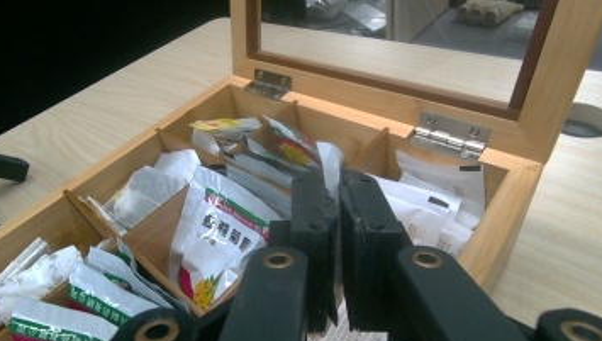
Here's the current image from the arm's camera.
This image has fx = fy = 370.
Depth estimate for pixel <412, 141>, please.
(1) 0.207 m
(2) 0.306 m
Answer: 1
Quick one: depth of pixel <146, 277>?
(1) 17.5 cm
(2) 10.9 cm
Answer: 1
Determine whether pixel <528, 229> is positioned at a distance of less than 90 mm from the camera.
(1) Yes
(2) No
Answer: 2
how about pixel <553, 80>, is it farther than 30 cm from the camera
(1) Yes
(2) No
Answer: 2
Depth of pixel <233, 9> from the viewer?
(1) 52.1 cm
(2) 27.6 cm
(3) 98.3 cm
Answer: 2
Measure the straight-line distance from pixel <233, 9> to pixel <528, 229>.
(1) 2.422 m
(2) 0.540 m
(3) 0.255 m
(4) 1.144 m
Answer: 3
